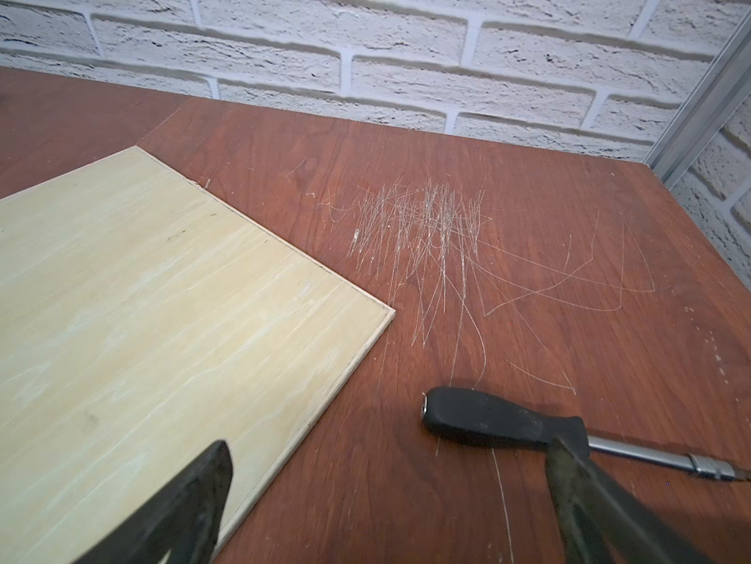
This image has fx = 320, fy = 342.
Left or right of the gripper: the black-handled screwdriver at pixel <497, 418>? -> Right.
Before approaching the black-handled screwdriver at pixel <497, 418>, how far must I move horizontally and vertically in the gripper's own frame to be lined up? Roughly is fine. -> 5 centimeters right / 5 centimeters down.
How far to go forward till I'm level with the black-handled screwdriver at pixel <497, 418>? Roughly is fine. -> 5 centimeters.
